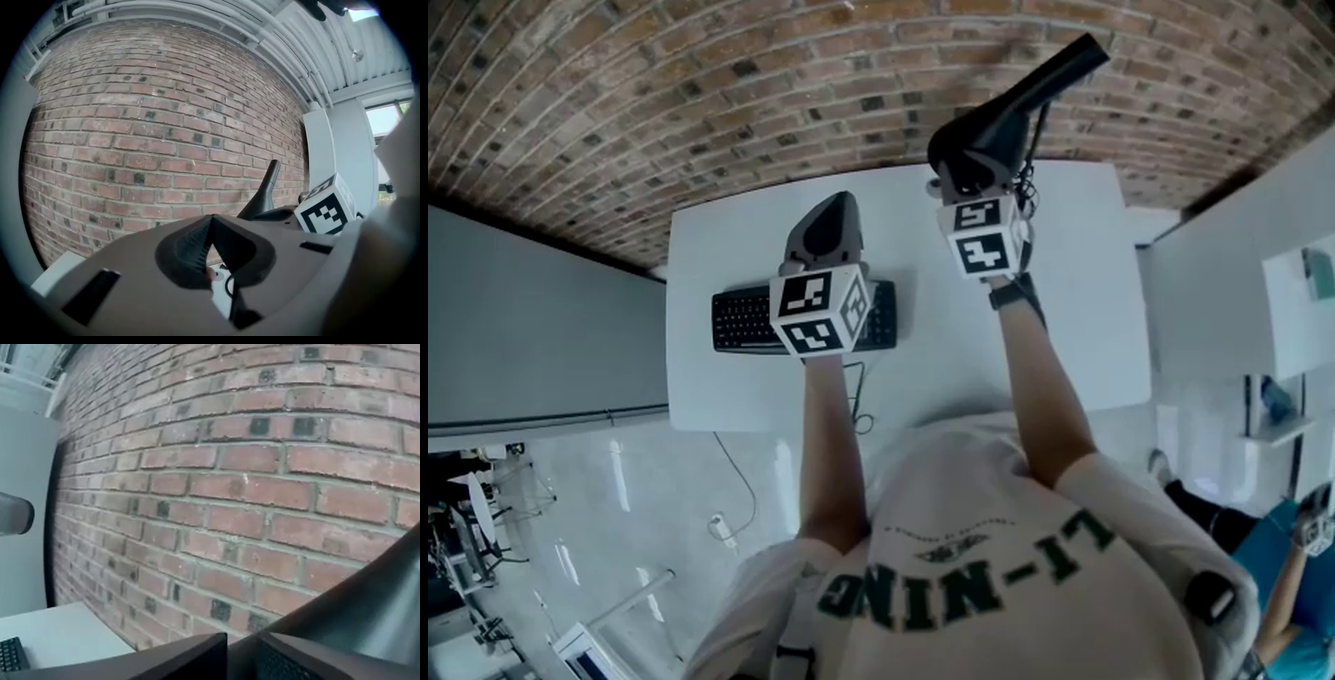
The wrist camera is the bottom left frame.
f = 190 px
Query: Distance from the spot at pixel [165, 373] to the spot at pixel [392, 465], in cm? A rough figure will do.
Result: 59 cm
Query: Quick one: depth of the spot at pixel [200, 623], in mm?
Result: 339 mm
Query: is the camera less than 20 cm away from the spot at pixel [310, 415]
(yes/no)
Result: No
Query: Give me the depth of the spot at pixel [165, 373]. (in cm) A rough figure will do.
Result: 49 cm
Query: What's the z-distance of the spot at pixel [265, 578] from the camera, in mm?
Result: 282 mm
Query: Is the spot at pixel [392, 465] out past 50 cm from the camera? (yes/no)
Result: No
